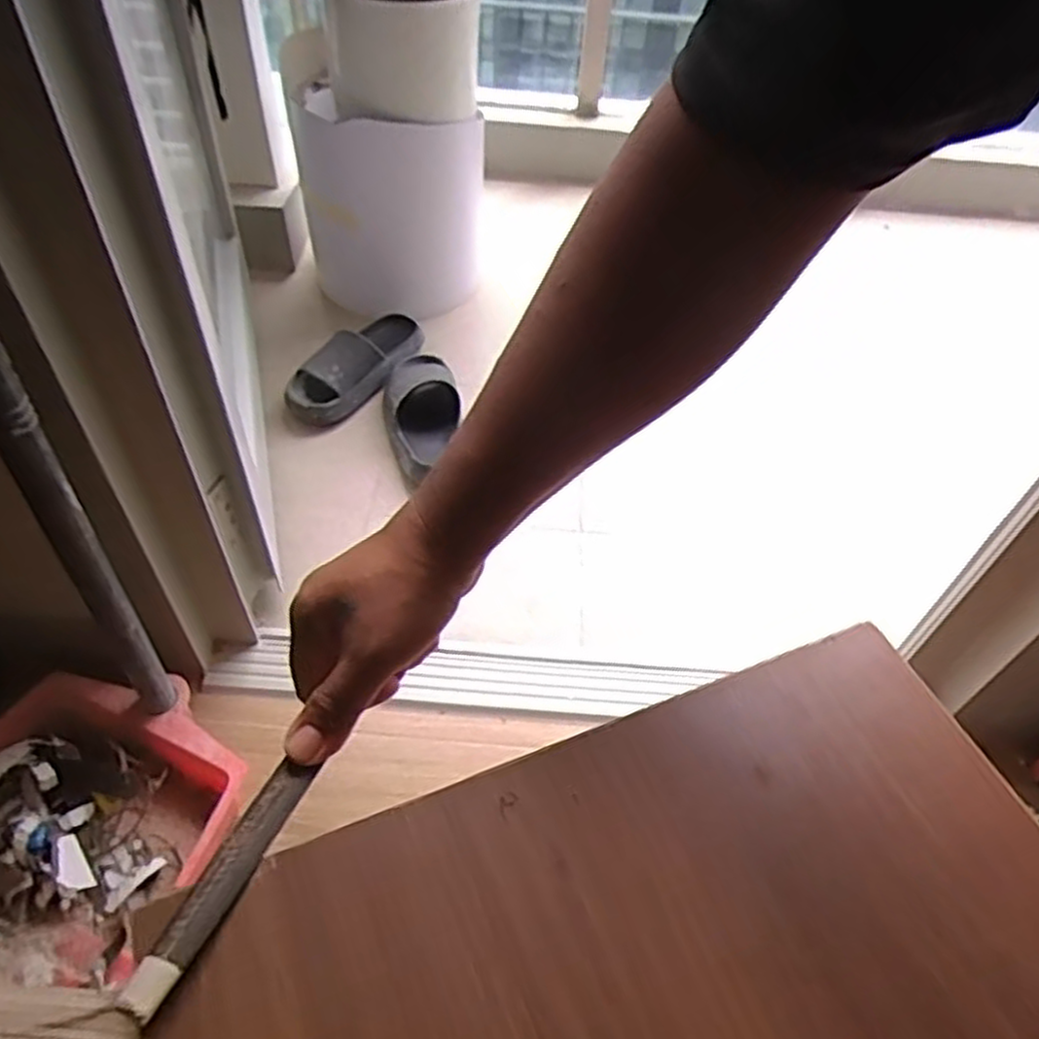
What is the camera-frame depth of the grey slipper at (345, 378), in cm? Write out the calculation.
Opposite edges: (296, 422), (408, 317)
Physical size parallel to the image plane ≈ 24.5 cm
Size in the image = √((408 − 296)² + (422 − 317)²) = 154 px
Focal length ≈ 770 px
Depth = focal length × physical size ÷ size in the image = 770 × 24.5 ÷ 154 = 122.5 cm
